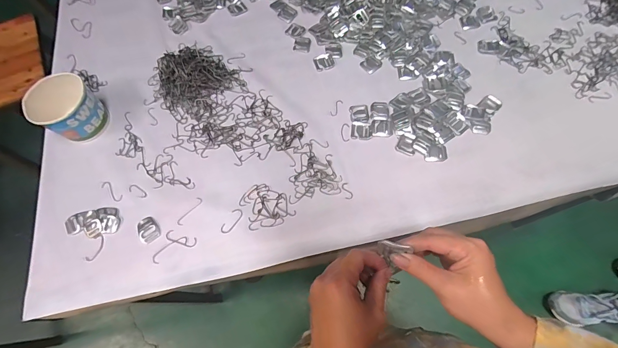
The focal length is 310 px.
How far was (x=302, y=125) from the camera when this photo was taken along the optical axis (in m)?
0.523

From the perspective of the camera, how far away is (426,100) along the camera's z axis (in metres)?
0.529

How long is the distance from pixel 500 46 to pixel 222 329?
1189mm

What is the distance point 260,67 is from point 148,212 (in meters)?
0.314

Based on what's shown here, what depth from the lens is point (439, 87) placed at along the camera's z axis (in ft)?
1.749

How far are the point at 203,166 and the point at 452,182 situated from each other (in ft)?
1.293

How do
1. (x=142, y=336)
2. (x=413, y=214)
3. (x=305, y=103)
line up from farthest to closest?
(x=142, y=336) → (x=305, y=103) → (x=413, y=214)

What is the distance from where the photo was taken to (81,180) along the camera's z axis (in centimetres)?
50.8

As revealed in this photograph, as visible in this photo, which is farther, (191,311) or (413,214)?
(191,311)

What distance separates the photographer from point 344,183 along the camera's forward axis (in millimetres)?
485

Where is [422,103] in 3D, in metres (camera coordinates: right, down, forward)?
(0.191, -0.119, 0.529)

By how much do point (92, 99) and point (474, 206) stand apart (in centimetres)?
61.7

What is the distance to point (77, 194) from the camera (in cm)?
49.9

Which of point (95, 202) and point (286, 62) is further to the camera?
point (286, 62)

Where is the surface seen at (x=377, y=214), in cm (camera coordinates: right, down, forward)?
(10.1, 6.0, 46.7)

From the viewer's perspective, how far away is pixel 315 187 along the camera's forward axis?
486mm

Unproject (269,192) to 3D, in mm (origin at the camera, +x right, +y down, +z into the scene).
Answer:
(-61, 28, 486)

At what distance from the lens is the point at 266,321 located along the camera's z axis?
116.5 centimetres

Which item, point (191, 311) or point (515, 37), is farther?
point (191, 311)

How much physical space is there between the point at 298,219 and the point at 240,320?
871 millimetres

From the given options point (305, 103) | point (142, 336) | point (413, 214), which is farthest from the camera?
point (142, 336)

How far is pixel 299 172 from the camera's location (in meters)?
0.497

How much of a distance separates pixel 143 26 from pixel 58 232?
0.410 m
